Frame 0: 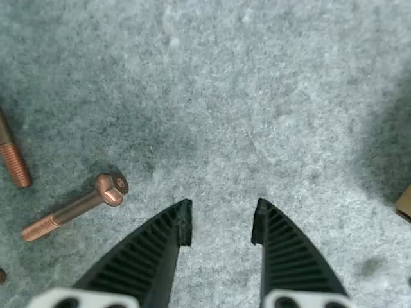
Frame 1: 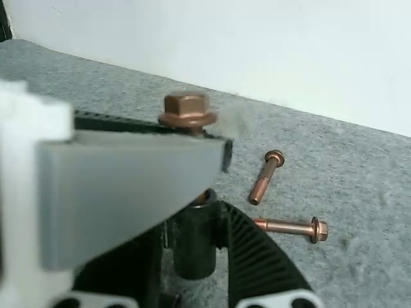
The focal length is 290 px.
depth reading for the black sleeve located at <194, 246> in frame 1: 11.5cm
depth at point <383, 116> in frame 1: 38.3cm
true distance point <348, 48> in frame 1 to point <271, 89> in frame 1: 11.2cm
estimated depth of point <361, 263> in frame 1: 21.3cm
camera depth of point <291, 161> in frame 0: 16.5cm
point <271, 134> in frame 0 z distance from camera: 16.3cm
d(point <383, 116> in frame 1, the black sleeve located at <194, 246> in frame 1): 36.4cm
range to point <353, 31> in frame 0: 15.1cm
